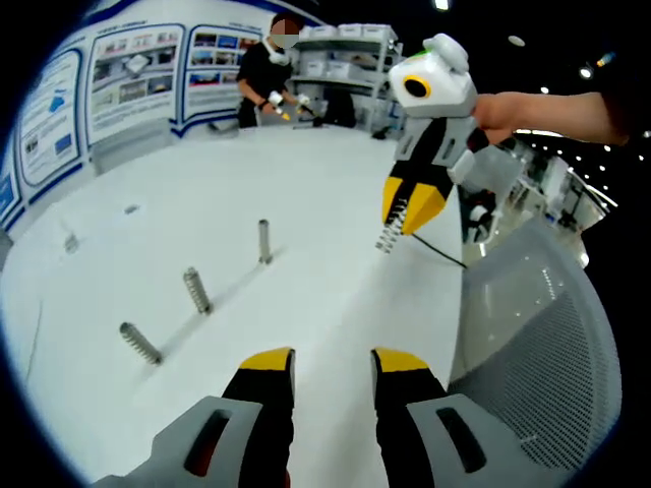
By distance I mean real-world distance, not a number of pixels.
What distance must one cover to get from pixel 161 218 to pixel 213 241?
0.477ft

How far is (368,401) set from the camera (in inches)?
5.80

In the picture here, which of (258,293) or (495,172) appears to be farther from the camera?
(495,172)

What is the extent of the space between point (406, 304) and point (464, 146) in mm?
182

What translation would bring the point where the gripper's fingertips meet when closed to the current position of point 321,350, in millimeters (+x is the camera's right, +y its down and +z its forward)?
(-10, 35, 67)

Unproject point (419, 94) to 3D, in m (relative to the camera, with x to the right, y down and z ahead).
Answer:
(0.081, -0.138, 0.144)

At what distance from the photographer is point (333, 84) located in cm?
212.5

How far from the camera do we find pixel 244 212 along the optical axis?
0.342 meters

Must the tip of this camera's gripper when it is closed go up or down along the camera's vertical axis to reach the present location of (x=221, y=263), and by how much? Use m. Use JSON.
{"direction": "up", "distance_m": 0.040}

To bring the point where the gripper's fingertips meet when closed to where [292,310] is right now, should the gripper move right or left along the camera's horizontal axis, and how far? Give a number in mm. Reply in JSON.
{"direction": "left", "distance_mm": 41}

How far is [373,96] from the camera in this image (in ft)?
5.476

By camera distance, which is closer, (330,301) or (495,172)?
(330,301)

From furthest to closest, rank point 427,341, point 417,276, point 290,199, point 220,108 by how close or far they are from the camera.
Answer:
point 220,108 → point 290,199 → point 417,276 → point 427,341

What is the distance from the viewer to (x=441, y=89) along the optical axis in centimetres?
12.6

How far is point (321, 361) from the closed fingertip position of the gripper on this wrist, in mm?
72

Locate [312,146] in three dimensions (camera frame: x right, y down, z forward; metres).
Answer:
(-0.064, -0.402, 0.784)

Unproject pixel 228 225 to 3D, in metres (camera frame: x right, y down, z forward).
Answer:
(-0.156, -0.037, 0.308)

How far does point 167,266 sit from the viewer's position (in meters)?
0.222

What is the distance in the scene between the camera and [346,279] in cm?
25.9

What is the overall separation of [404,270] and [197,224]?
32.2 centimetres

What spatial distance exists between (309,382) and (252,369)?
3.80 inches

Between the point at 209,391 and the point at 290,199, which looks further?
the point at 290,199

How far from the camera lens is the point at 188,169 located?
19.06 inches

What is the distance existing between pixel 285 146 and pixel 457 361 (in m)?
0.815

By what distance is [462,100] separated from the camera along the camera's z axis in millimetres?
123

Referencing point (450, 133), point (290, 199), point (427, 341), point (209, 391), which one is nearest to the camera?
point (209, 391)

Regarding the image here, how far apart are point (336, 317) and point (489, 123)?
0.890 ft
